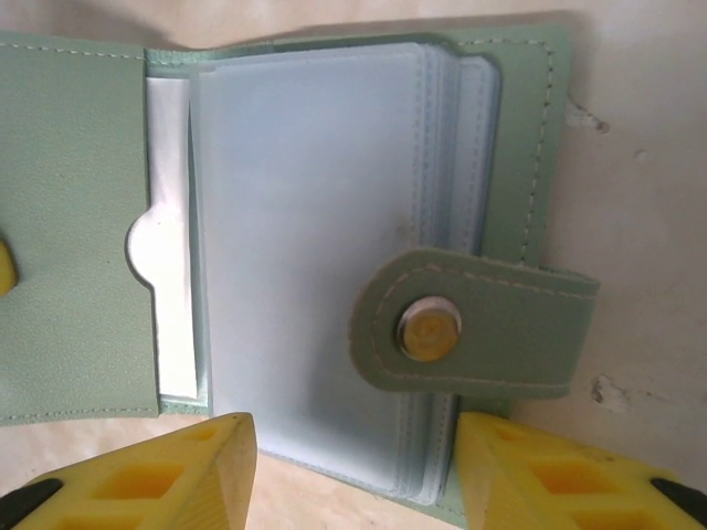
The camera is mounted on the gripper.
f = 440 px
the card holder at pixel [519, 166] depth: 78 mm
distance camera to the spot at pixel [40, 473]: 199 mm
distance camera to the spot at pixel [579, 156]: 76 mm
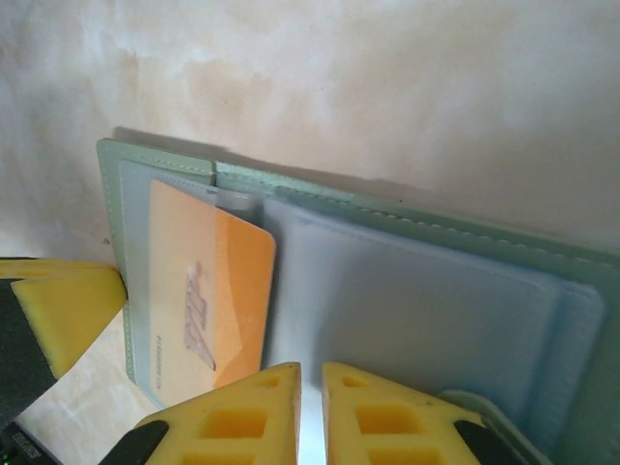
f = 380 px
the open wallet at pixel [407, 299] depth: 80 mm
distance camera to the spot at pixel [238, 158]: 105 mm
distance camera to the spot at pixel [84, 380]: 208 mm
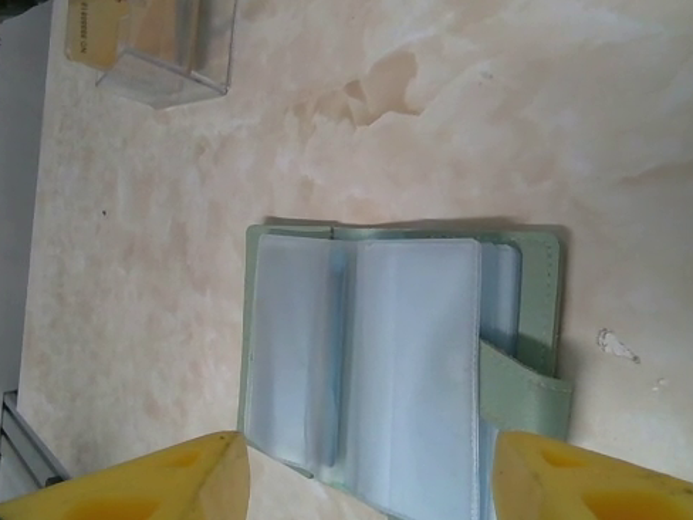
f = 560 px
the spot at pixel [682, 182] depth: 137 mm
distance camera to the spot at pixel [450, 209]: 192 mm
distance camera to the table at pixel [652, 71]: 143 mm
